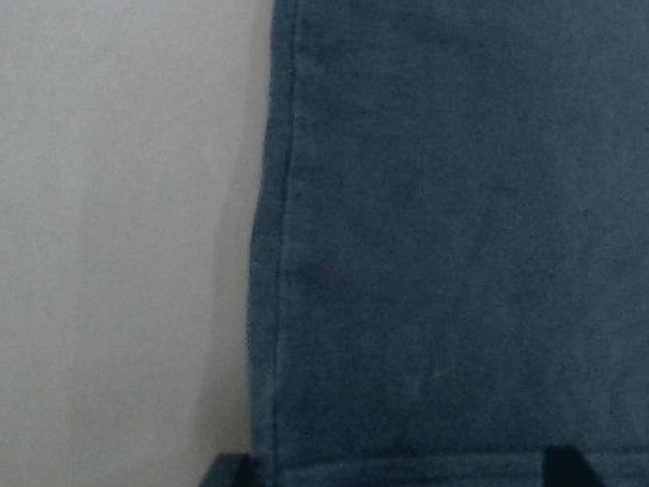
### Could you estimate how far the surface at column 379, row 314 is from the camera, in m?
approx. 0.15 m

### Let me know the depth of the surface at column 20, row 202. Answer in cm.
approx. 13 cm

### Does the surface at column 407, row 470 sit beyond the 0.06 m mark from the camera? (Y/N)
Y

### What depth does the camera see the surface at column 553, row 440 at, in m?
approx. 0.16 m

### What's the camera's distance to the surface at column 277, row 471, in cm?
approx. 14 cm

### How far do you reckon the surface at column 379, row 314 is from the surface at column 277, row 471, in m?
approx. 0.04 m

